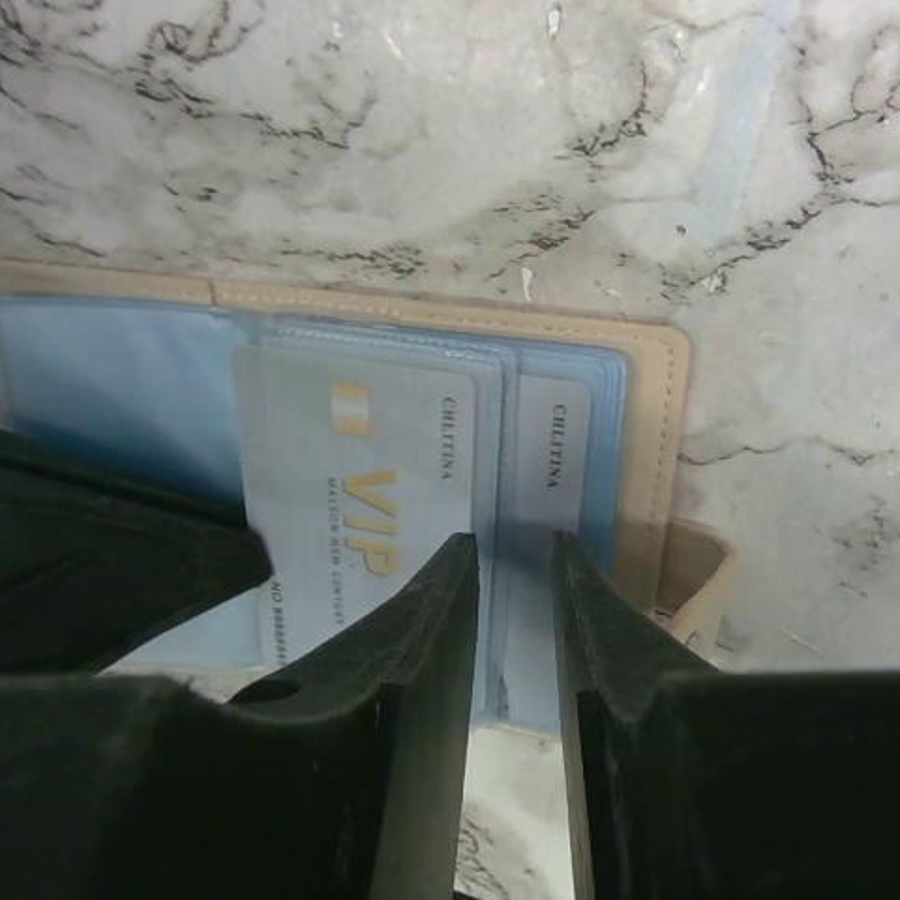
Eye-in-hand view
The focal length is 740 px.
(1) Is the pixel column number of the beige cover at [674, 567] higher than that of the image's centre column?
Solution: yes
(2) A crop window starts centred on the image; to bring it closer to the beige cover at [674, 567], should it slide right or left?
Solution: right
